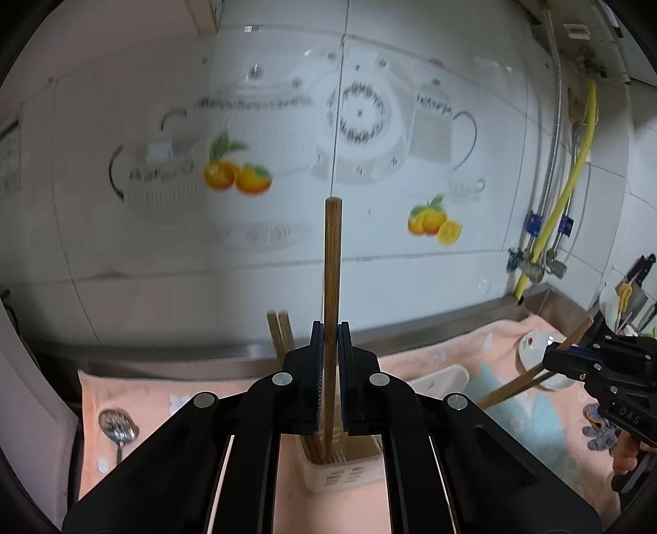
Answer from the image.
Point x=281, y=310 appears at a camera distance of two hundred ninety-seven millimetres.
Taking depth into account, point x=314, y=277 and point x=290, y=360 are one hundred ninety-eight millimetres apart.
Of point x=394, y=101 and point x=314, y=277, the lower depth value goes to point x=394, y=101.
How much farther point x=293, y=224 is than point x=233, y=169 from the camera: forty-four millimetres.
distance from point x=281, y=310 to point x=293, y=224 is roughly one hundred seven millimetres
